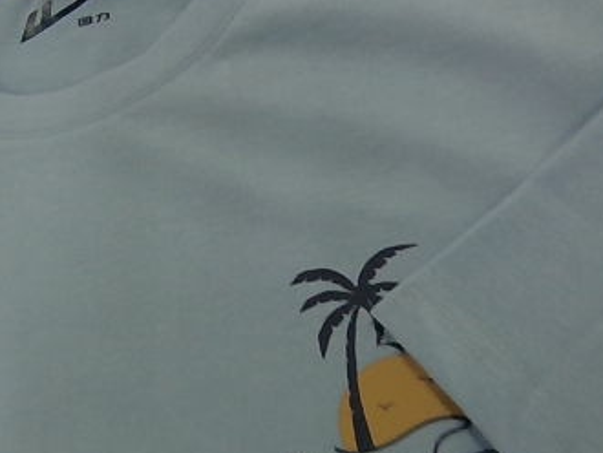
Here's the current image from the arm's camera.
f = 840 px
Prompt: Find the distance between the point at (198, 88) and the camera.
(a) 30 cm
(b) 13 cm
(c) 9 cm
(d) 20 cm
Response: a

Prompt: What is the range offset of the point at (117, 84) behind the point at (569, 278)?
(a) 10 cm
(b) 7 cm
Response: b

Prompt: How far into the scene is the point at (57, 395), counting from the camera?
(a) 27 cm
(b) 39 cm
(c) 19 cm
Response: a

